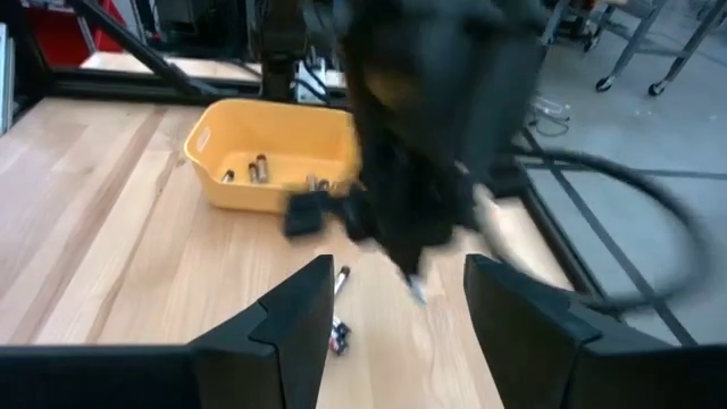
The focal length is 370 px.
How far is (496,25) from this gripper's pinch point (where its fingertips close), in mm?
105

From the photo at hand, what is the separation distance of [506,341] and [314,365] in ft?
0.14

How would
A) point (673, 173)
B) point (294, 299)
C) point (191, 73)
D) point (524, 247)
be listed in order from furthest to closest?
point (673, 173), point (191, 73), point (524, 247), point (294, 299)

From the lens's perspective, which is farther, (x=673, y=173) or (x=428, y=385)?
(x=673, y=173)

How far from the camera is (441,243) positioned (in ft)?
0.70

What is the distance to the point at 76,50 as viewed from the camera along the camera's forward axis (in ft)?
4.71

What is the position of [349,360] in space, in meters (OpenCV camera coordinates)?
(-0.014, 0.142, 0.338)

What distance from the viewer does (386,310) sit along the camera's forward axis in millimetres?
380

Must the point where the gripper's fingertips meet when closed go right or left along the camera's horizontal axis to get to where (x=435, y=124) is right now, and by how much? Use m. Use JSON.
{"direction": "right", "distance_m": 0.019}

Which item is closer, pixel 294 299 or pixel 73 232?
pixel 294 299

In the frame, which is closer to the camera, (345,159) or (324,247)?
(324,247)

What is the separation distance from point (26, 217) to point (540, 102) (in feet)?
10.87

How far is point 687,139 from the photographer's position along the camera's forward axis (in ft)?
9.34

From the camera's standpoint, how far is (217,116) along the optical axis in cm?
48.4

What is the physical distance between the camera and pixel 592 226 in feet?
6.33

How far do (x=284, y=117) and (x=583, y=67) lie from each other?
13.897 ft

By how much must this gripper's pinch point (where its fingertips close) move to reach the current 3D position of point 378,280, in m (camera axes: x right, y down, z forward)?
(0.005, 0.062, 0.297)

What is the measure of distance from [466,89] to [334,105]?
0.54 m

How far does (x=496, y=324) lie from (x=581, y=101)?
3.71 m

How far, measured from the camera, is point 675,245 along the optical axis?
1890 millimetres

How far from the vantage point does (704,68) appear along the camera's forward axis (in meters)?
4.24

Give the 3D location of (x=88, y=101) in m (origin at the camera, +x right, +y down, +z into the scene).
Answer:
(-0.456, -0.173, 0.599)

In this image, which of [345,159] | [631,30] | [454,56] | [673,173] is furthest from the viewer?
[631,30]

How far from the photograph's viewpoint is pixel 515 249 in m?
0.47

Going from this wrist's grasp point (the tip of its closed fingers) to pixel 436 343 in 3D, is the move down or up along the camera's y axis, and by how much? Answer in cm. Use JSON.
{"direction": "down", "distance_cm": 11.6}

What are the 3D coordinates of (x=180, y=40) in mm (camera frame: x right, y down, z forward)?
(-1331, -1201, 2628)

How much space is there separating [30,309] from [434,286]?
0.39 m
